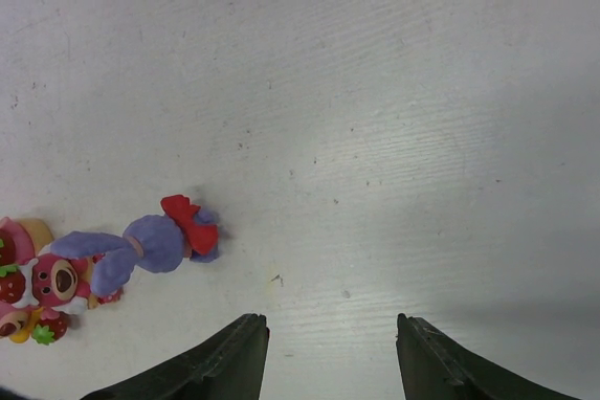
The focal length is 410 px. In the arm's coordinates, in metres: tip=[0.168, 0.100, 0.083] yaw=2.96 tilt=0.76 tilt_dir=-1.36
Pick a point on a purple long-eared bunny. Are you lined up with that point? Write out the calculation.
Purple long-eared bunny: at (157, 241)
Spot straight below the gripper: (381, 257)
Error right in the image ≈ -0.115 m
Error up in the image ≈ 0.008 m
Image right, in the arm's axes = (cos(yaw), sin(yaw)) = (cos(2.96), sin(2.96)) = (-0.984, 0.181)
Image up, in the arm's axes = (-sin(yaw), cos(yaw)) = (-0.181, -0.984)
Move = error right × image right + error up × image up = -0.115 × (-0.984, 0.181) + 0.008 × (-0.181, -0.984) = (0.112, -0.029) m
Goal = tip + move = (0.168, 0.100) + (0.112, -0.029) = (0.280, 0.071) m
Length of the move = √(0.112² + (-0.029)²) = 0.116 m
Lined up (within 0.02 m)? 0.116 ≥ 0.02, so no
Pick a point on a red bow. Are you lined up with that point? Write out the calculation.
Red bow: at (201, 236)
Spot straight below the gripper: (381, 257)
Error right in the image ≈ -0.105 m
Error up in the image ≈ 0.009 m
Image right, in the arm's axes = (cos(yaw), sin(yaw)) = (cos(2.96), sin(2.96)) = (-0.984, 0.181)
Image up, in the arm's axes = (-sin(yaw), cos(yaw)) = (-0.181, -0.984)
Move = error right × image right + error up × image up = -0.105 × (-0.984, 0.181) + 0.009 × (-0.181, -0.984) = (0.102, -0.028) m
Goal = tip + move = (0.168, 0.100) + (0.102, -0.028) = (0.270, 0.072) m
Length of the move = √(0.102² + (-0.028)²) = 0.106 m
Lined up (within 0.02 m)? 0.106 ≥ 0.02, so no
